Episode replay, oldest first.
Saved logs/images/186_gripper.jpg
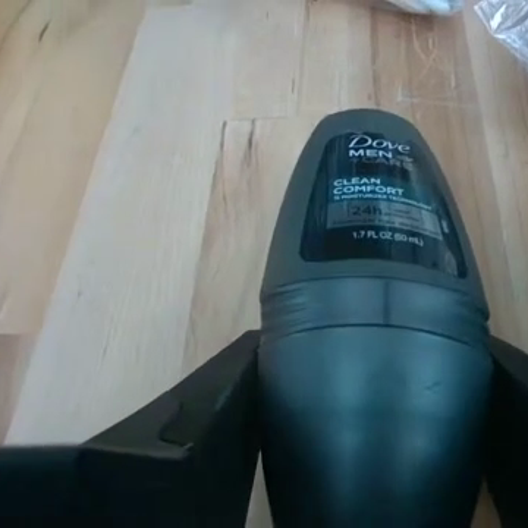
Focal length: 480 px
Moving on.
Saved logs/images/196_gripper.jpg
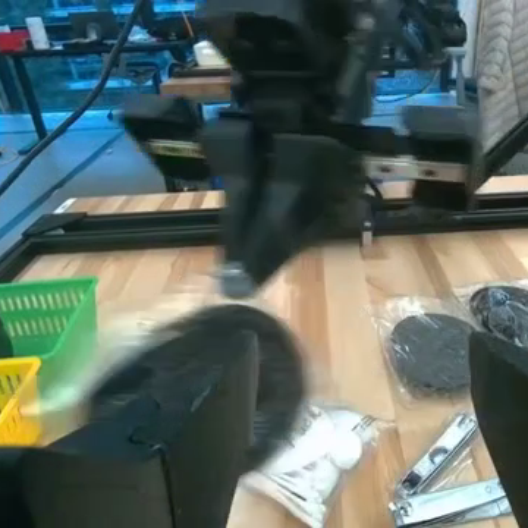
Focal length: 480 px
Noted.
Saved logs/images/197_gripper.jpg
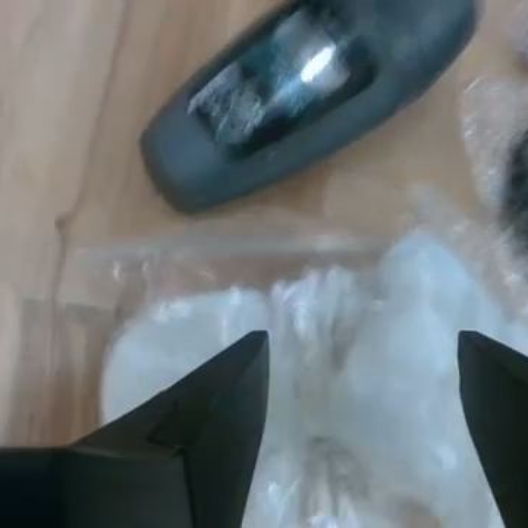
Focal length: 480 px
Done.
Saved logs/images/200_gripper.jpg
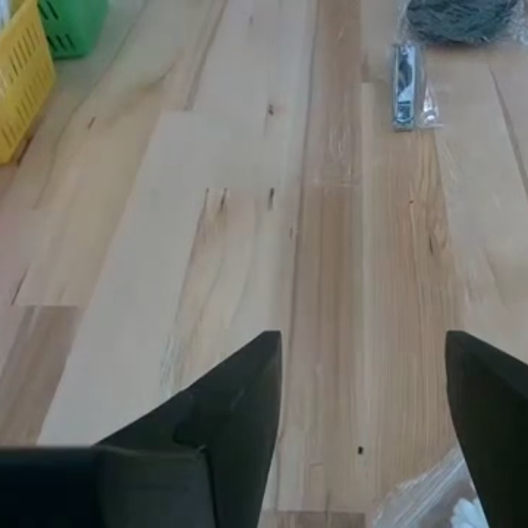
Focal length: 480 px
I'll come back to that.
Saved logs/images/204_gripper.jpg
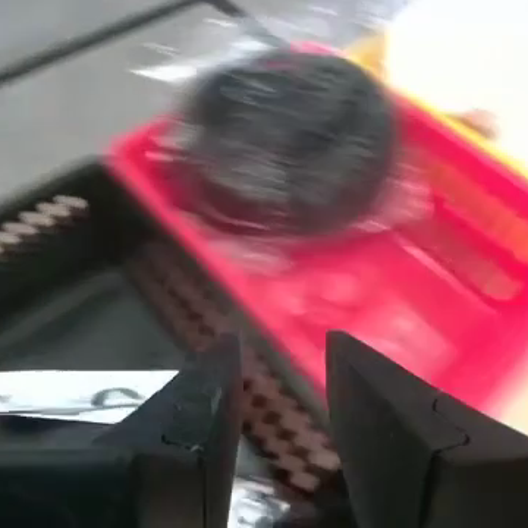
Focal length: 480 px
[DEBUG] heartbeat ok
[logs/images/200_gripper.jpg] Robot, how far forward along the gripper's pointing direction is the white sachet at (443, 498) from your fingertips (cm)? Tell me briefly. 3.5 cm or so.
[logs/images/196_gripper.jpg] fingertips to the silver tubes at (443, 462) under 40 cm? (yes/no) Yes
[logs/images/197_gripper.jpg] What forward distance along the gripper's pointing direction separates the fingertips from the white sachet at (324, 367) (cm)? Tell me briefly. About 2.2 cm along the axis.
